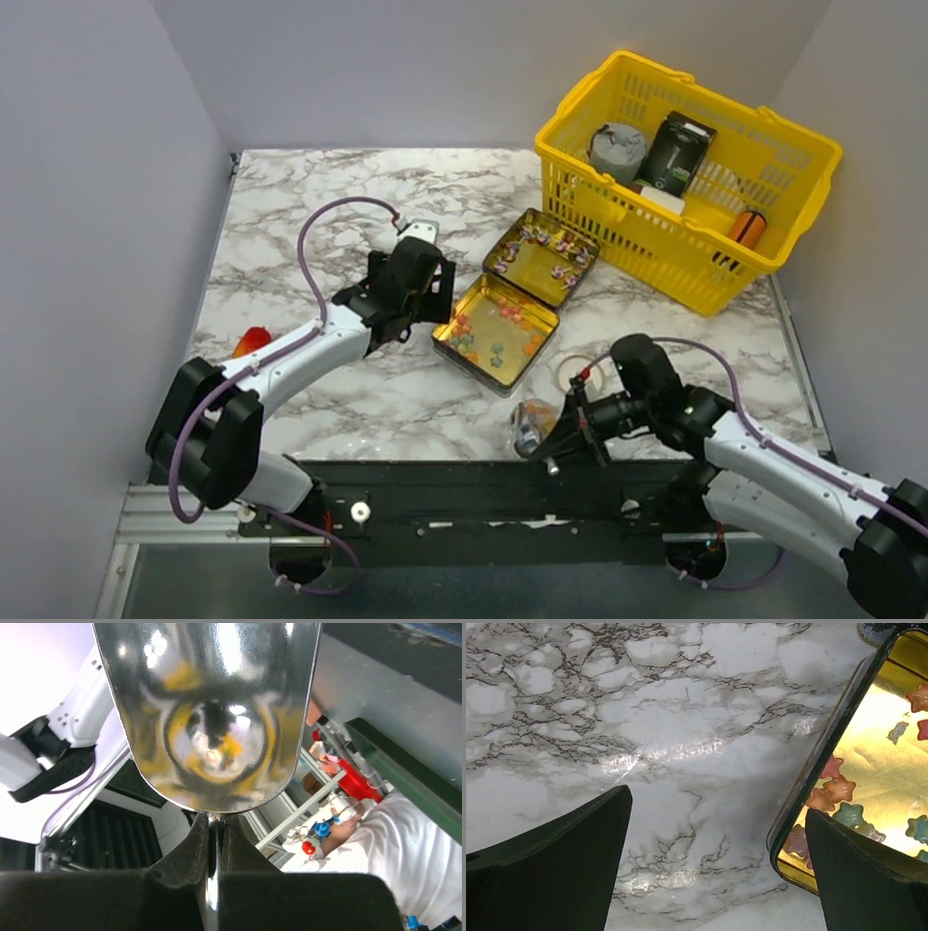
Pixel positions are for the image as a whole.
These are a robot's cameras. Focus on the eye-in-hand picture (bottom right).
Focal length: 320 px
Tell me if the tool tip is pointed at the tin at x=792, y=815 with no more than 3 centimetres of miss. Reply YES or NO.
NO
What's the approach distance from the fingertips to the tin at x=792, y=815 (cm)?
2.8 centimetres
